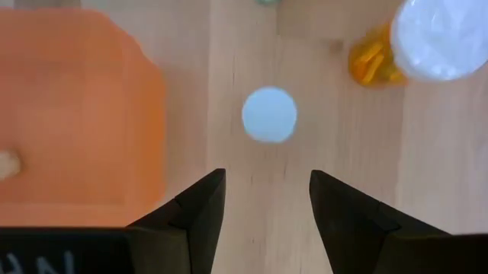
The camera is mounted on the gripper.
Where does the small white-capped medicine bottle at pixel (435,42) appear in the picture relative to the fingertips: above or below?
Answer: In the picture, the small white-capped medicine bottle at pixel (435,42) is above the fingertips.
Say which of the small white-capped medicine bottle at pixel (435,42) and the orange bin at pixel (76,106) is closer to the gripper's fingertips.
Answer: That would be the small white-capped medicine bottle.
